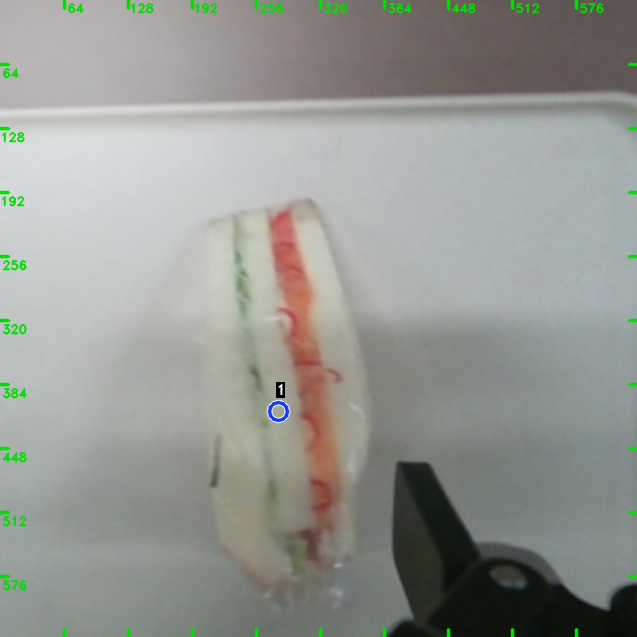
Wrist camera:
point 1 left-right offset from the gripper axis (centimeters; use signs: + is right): +2.4
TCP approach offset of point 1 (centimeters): 7.8
